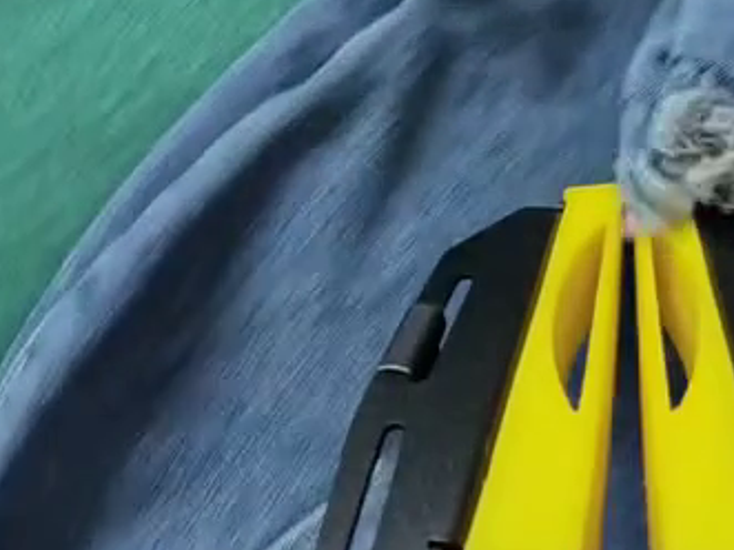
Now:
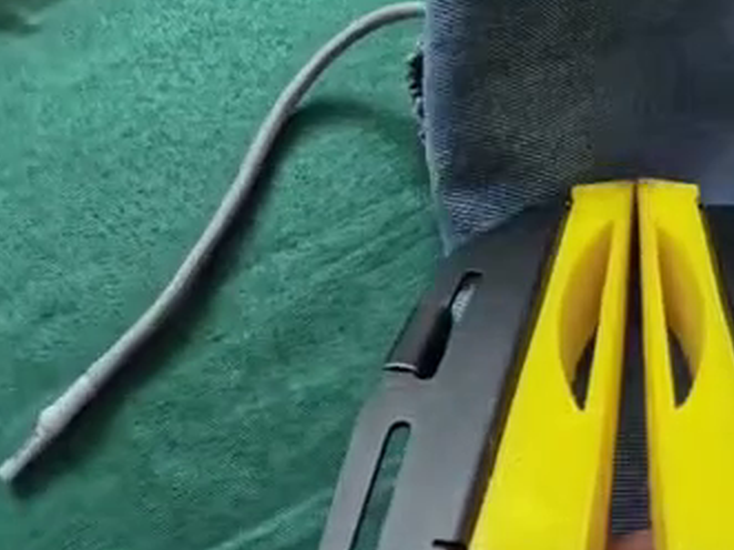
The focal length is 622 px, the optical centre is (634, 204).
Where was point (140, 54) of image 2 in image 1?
out of view
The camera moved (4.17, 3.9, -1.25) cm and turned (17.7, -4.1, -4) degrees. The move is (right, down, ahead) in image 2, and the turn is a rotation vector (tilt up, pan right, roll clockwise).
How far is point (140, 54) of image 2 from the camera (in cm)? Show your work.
In image 1: out of view, so can't triangulate
Estimated depth: about 23.7 cm
